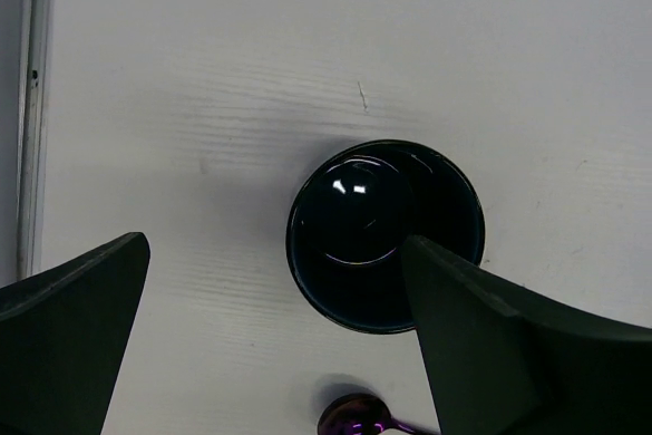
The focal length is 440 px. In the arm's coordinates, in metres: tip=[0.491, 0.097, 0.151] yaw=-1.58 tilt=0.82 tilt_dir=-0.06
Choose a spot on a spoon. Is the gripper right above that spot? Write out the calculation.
Spoon: pixel (356, 416)
Where the gripper would land: (272, 209)
Offset right in the picture ≈ 0.051 m
Offset up in the picture ≈ -0.129 m
Picture right, in the arm's axes = (cos(yaw), sin(yaw)) = (cos(-1.58), sin(-1.58)) = (-0.009, -1.000)
Picture up, in the arm's axes = (-sin(yaw), cos(yaw)) = (1.000, -0.009)
Move = offset right × picture right + offset up × picture up = 0.051 × (-0.009, -1.000) + (-0.129) × (1.000, -0.009) = (-0.129, -0.050) m
Target = tip + move = (0.491, 0.097) + (-0.129, -0.050) = (0.362, 0.047) m
Length of the move = √((-0.129)² + (-0.050)²) = 0.138 m
Lined up (within 0.02 m)? 0.138 ≥ 0.02, so no
